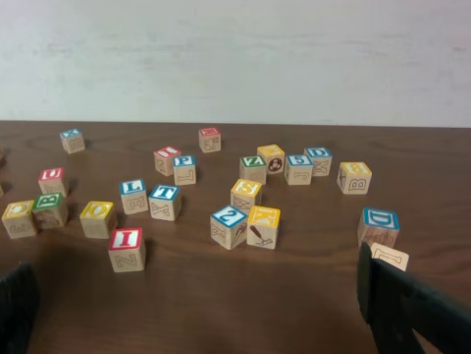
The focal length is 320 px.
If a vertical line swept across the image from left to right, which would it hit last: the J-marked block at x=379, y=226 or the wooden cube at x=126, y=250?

the J-marked block

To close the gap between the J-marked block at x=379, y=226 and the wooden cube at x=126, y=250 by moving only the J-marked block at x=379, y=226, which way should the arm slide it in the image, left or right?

left

